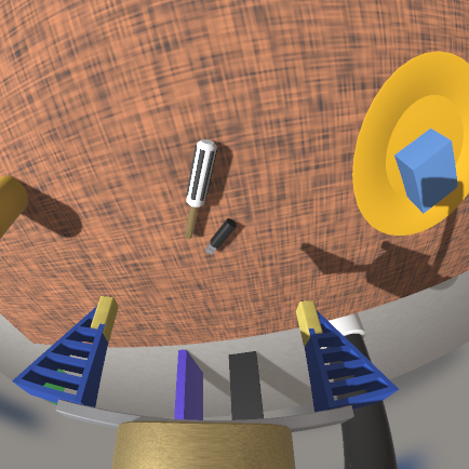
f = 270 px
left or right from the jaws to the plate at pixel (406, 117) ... Right
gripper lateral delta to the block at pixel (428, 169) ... Right 21 centimeters
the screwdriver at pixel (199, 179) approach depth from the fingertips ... 13 centimeters
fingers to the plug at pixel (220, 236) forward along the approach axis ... 13 centimeters
